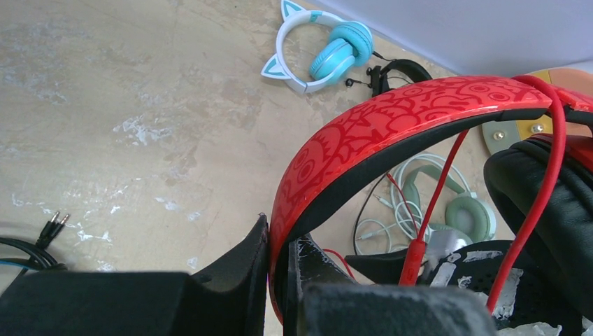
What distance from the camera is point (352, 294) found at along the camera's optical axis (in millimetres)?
34

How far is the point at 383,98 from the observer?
104 mm

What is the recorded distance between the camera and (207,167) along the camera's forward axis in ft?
1.579

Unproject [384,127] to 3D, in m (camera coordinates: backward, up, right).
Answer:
(-0.094, 0.013, 0.026)

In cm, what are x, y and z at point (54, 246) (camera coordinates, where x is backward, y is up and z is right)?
(-38.9, -9.9, -32.2)

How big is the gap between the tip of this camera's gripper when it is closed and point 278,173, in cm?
38.4

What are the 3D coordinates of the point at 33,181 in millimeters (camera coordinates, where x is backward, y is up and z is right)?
(-388, -14, -349)

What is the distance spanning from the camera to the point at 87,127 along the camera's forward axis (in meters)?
0.421

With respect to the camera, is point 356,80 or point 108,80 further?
point 356,80

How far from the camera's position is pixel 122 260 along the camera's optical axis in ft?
1.368

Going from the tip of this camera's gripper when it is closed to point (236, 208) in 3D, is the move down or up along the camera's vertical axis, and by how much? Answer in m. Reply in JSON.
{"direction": "down", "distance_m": 0.036}

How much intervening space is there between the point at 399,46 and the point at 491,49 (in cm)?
20.7

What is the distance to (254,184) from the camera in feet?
1.670

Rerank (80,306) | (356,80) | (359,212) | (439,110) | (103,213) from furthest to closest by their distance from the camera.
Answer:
1. (356,80)
2. (359,212)
3. (103,213)
4. (439,110)
5. (80,306)

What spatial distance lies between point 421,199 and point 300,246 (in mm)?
613

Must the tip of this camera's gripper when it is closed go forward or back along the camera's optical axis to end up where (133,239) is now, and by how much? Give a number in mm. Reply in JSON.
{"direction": "forward", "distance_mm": 278}

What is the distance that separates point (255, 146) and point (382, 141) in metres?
0.442

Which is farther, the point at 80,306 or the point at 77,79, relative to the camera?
the point at 77,79

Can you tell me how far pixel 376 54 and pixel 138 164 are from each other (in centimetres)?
51.8

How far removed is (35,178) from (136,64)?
8.26 inches

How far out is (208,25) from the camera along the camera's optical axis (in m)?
0.514

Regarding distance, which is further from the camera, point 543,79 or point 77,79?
point 543,79

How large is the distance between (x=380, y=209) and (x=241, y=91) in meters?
0.351

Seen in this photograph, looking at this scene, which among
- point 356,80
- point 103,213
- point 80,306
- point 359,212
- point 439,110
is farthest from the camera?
point 356,80

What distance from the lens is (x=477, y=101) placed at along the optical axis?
0.089m

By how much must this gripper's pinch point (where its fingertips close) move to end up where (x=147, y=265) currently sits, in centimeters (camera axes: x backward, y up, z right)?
(-28.0, -11.1, -21.3)

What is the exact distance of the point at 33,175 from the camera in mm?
389
